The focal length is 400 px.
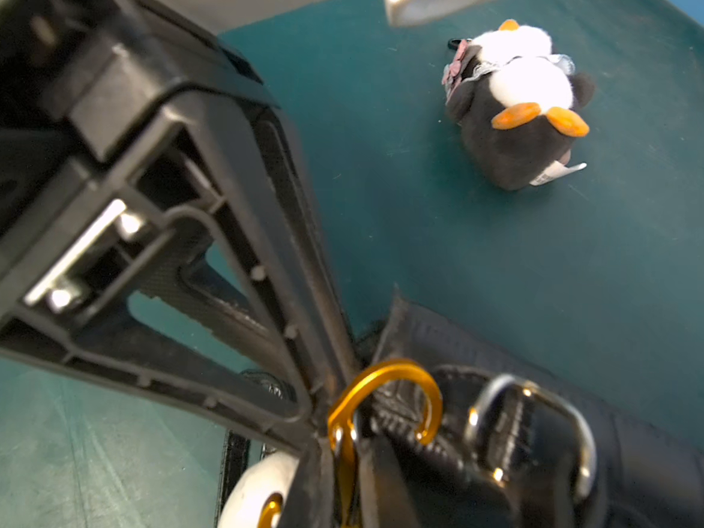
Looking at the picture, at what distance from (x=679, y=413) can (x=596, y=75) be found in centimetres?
27.9

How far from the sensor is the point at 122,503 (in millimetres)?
200

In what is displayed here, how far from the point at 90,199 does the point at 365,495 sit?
0.081 m

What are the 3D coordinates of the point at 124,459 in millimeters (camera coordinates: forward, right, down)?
(208, -118, 94)

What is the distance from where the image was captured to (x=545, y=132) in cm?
26.1

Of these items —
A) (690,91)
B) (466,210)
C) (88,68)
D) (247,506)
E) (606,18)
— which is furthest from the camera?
(606,18)

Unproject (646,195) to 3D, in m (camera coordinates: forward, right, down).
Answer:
(0.321, 0.226, -0.050)

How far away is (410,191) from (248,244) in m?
0.220

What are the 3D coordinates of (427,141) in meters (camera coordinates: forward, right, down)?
(0.323, 0.059, -0.092)

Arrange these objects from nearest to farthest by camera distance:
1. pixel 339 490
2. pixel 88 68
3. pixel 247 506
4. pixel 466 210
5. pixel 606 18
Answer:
pixel 88 68 → pixel 339 490 → pixel 247 506 → pixel 466 210 → pixel 606 18

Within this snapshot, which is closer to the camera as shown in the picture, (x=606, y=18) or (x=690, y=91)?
(x=690, y=91)

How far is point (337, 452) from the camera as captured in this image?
0.107m

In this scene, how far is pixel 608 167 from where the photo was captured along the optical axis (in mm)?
330

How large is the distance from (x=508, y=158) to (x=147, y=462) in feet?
0.914

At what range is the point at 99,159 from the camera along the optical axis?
0.084 metres

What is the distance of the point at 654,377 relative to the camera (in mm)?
258

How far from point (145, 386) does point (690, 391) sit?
11.88 inches

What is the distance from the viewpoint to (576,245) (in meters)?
0.294

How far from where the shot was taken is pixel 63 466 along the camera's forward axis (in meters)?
0.203

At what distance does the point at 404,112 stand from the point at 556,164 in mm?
122

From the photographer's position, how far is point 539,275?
28.1 cm

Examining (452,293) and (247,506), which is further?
(452,293)

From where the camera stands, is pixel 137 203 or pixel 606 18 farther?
pixel 606 18
